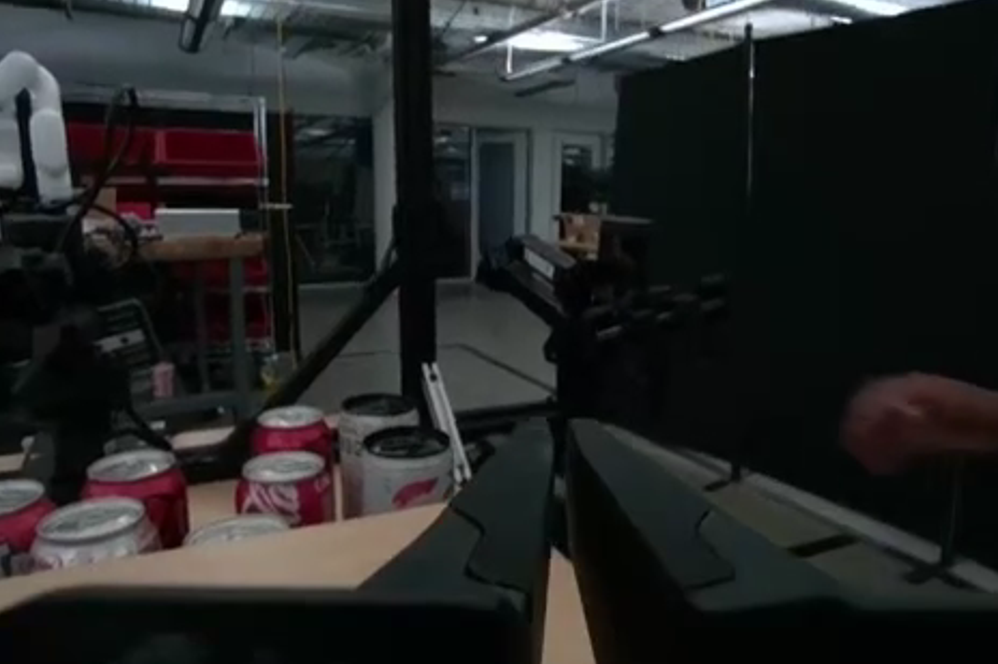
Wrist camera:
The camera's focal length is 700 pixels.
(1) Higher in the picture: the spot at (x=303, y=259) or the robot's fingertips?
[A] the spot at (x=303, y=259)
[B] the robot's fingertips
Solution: A
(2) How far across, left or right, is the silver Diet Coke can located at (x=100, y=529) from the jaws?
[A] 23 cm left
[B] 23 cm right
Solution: A
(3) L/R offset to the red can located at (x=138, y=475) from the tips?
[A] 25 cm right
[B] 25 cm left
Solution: B
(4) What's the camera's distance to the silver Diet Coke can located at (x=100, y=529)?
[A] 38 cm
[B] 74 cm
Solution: A
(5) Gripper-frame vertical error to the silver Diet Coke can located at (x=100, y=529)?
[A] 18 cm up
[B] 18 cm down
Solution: B
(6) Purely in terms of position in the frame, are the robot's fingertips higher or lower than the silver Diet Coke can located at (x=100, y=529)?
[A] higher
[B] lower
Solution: A
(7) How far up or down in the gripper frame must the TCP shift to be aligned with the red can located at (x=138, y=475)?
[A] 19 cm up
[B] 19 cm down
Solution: B
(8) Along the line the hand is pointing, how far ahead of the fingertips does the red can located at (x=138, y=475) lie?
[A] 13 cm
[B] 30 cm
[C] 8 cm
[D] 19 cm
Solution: B
